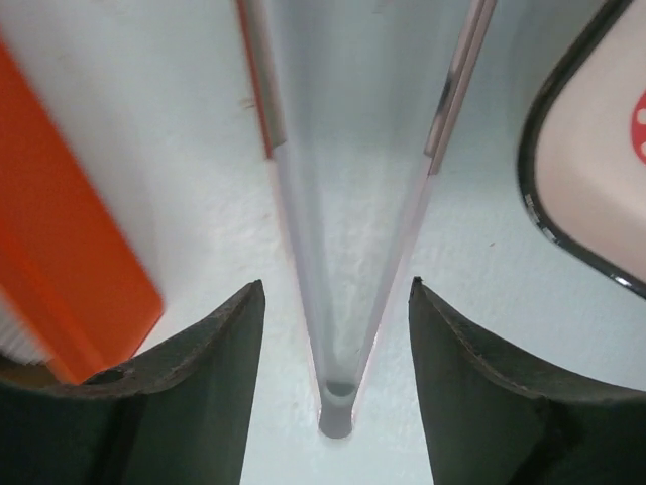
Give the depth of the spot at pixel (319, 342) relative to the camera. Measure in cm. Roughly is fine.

22

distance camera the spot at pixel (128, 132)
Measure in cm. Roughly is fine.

18

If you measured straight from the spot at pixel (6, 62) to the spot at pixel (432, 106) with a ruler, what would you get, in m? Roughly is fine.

0.16

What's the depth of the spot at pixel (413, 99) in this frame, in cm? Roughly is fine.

15

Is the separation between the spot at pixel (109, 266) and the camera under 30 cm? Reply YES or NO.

YES

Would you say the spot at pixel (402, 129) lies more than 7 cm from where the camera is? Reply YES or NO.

YES

